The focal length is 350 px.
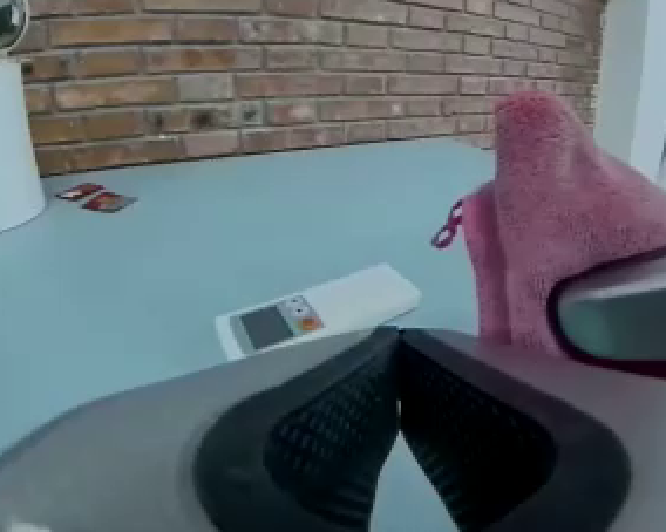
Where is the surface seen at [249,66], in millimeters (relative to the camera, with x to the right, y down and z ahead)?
(-179, -383, 629)

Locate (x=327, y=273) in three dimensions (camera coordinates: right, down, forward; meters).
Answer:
(-0.006, 0.007, 0.354)

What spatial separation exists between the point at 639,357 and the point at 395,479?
146mm

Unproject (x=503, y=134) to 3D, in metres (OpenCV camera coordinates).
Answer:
(0.056, -0.041, 0.102)

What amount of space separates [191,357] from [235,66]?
578 mm

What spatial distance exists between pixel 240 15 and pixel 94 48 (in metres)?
0.28

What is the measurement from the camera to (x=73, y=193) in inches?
20.60

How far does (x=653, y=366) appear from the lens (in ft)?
0.27

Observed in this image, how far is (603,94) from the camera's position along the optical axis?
41.58 inches

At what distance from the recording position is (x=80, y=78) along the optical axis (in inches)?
21.06

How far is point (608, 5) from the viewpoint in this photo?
0.88m

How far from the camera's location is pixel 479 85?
844 millimetres

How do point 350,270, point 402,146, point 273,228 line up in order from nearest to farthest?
point 350,270, point 273,228, point 402,146

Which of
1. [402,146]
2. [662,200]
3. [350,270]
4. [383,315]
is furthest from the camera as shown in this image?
[402,146]

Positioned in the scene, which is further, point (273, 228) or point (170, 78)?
point (170, 78)

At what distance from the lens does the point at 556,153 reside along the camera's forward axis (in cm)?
9.2

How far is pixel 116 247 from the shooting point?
39.6 centimetres

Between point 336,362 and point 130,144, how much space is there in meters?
0.70

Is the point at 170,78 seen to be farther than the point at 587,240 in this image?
Yes

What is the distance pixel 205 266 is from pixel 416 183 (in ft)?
1.16

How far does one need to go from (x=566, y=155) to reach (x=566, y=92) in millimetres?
1317

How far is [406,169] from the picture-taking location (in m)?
0.63

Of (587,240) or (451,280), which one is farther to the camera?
(451,280)
